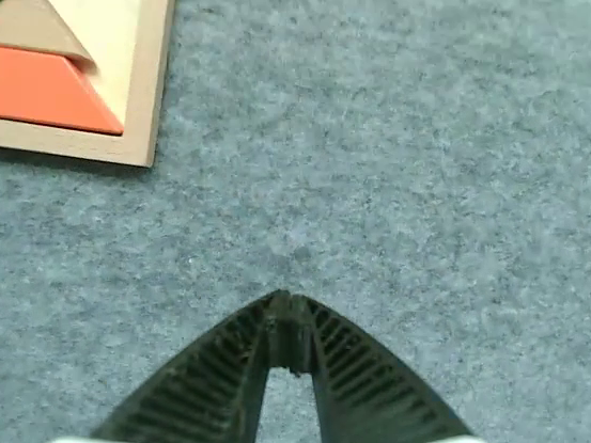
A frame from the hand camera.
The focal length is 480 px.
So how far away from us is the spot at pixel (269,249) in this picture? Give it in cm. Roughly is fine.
19 cm from the camera.

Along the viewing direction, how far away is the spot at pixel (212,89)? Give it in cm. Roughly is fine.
About 19 cm from the camera.

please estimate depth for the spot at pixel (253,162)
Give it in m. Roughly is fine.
0.19 m.

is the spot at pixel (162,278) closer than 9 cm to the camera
no

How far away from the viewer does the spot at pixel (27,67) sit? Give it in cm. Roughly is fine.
I'd say 18 cm.

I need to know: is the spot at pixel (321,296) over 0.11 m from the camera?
yes

